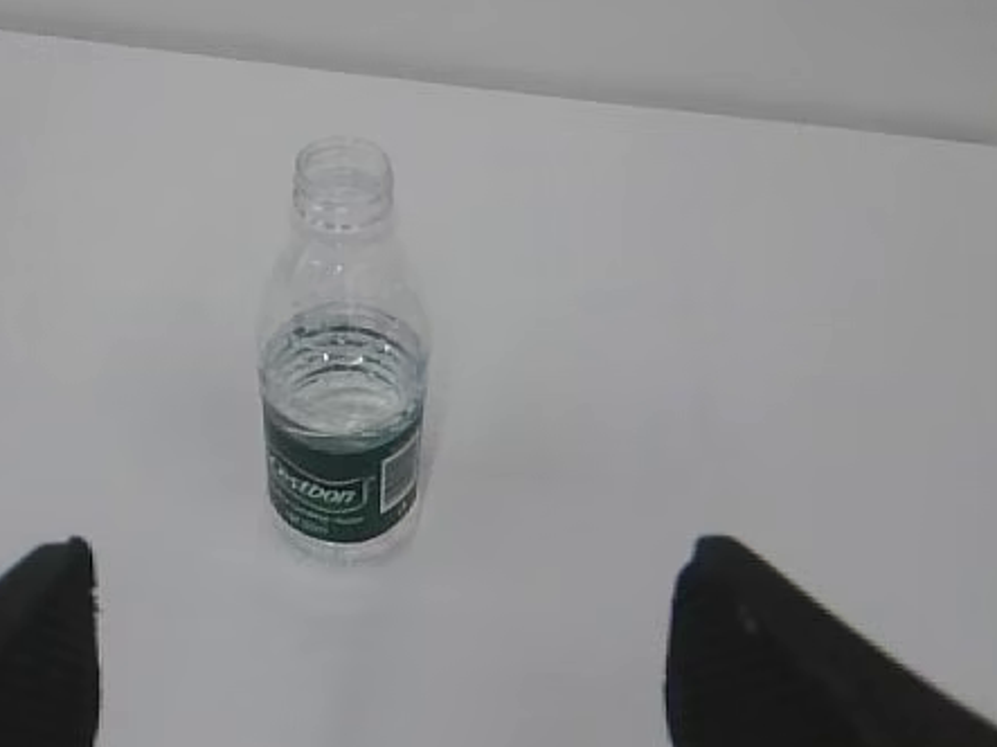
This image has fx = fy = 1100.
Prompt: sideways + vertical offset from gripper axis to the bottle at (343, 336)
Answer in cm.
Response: 0.6 cm to the left; 6.8 cm down

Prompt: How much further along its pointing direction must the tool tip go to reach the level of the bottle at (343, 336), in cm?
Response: 21.8 cm

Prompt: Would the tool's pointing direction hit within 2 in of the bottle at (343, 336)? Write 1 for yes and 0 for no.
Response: 0

